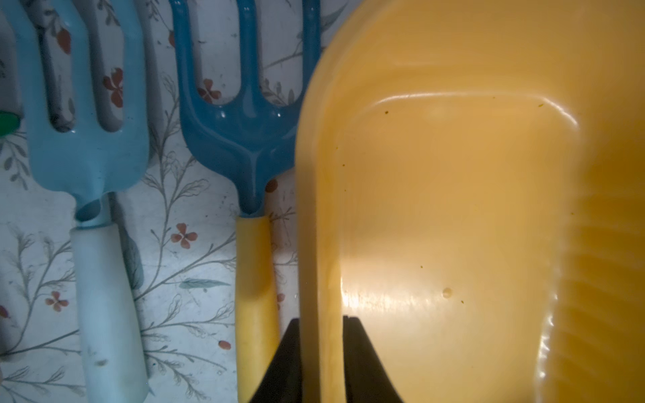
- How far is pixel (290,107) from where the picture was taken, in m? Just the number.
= 0.118
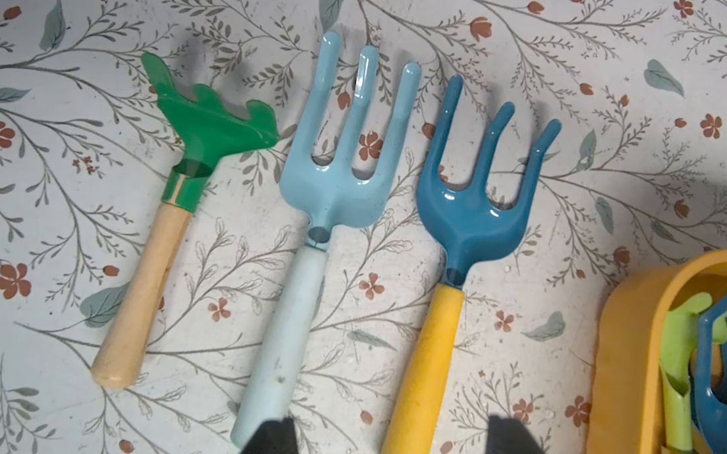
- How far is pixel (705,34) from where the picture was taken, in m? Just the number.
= 0.292
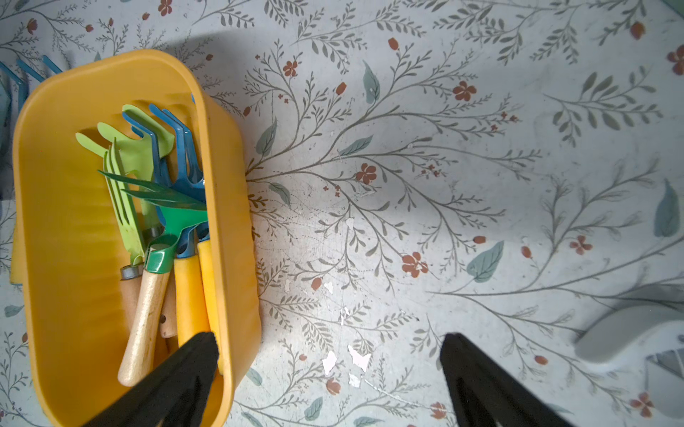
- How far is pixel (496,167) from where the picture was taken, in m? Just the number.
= 0.179
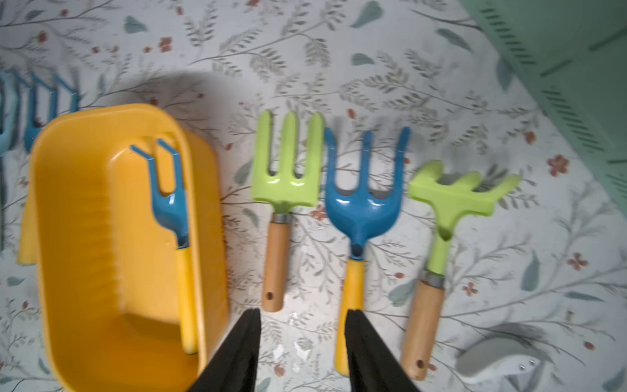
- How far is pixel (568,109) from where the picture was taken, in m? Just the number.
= 0.187
